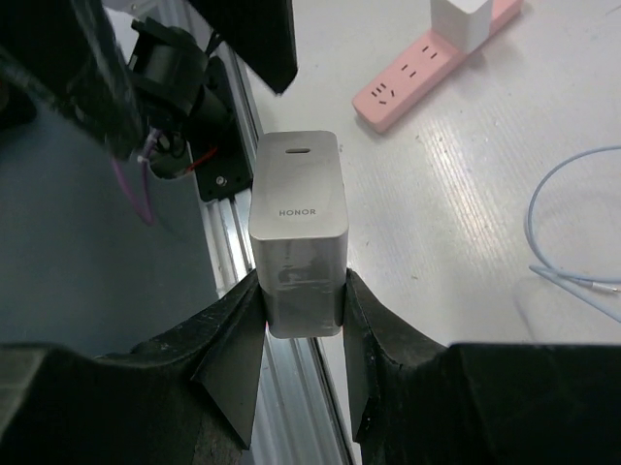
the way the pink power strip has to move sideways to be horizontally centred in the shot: left.
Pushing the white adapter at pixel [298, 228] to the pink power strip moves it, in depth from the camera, farther
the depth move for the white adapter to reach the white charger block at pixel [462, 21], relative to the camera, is farther
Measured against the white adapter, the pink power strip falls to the right in the image.
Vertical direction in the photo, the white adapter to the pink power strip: up.
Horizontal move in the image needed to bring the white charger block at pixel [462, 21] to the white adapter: left.
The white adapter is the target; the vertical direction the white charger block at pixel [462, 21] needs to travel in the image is down.
